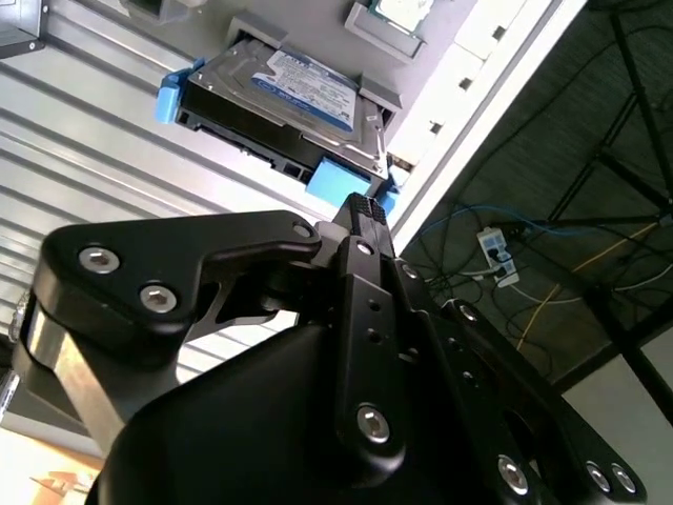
Seen from the camera, the surface at 571,360 lies at a depth of 1.621 meters.
The surface at 201,123 sits 0.191 meters from the camera.
The camera's distance to the surface at 75,217 comes out to 0.408 meters.
The distance from the camera to the surface at 533,185 is 1.239 meters.
From where the picture was taken, the surface at 332,76 is about 0.294 meters away.
The distance from the camera to the surface at 576,250 is 1.341 meters.
